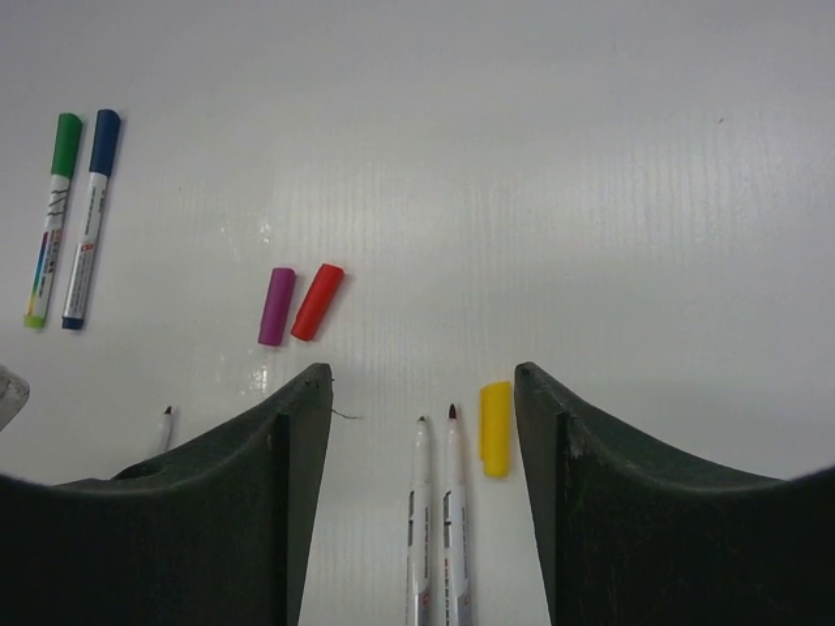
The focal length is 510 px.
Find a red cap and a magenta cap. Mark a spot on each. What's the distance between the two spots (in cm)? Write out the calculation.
Red cap: at (329, 277), depth ≈ 25.9 cm
Magenta cap: at (282, 281), depth ≈ 26.8 cm
Offset across the image ≈ 2.6 cm
Depth offset = 26.8 − 25.9 = 0.9 cm
Distance = √(offset across the image² + depth offset²) = √(2.6² + 0.9²) = 2.8 cm
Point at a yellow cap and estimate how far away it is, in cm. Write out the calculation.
Position in the image: (493, 440)
Opposite edges: (495, 384), (495, 476)
Span in the image = 476 − 384 = 92 px
Real span ≈ 4.0 cm
Distance from the camera = focal length × real span ÷ span in the image = 510 × 4.0 ÷ 92 = 22.2 cm
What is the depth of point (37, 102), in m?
0.357
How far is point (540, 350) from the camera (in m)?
0.230
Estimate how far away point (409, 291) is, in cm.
25.3
